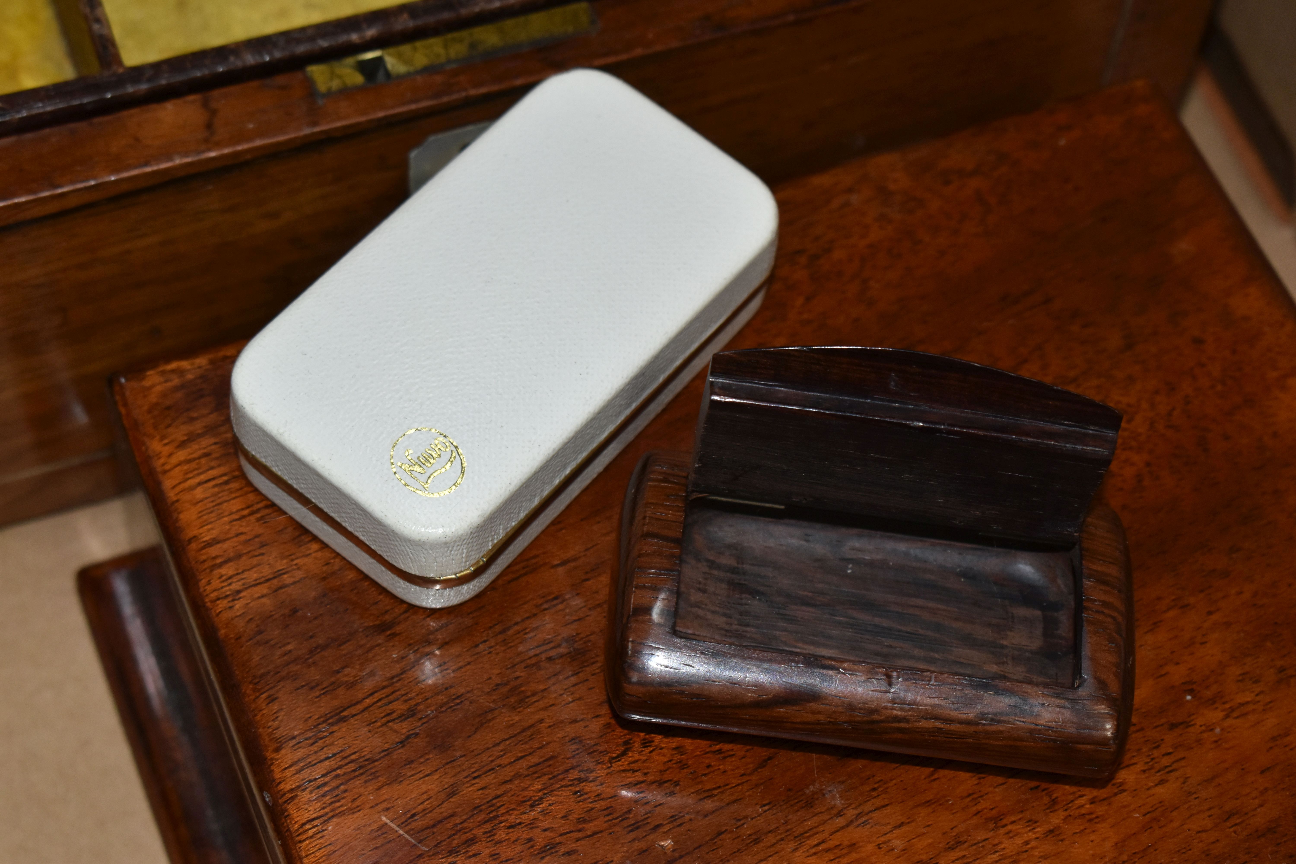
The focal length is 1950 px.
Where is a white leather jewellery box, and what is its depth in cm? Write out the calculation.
Location: (503, 334)
Edges: (301, 521), (713, 148)
Apparent span = √((713 − 301)² + (521 − 148)²) = 556 px
True span ≈ 9.3 cm
Depth = focal length × true span / apparent span = 1950 × 9.3 / 556 = 32.6 cm
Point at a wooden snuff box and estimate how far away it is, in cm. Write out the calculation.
Location: (883, 565)
Edges: (622, 534), (1128, 592)
Apparent span = √((1128 − 622)² + (592 − 534)²) = 509 px
True span ≈ 8.0 cm
Depth = focal length × true span / apparent span = 1950 × 8.0 / 509 = 30.6 cm
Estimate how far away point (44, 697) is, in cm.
41.7
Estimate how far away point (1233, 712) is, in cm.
32.5
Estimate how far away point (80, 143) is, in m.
0.330
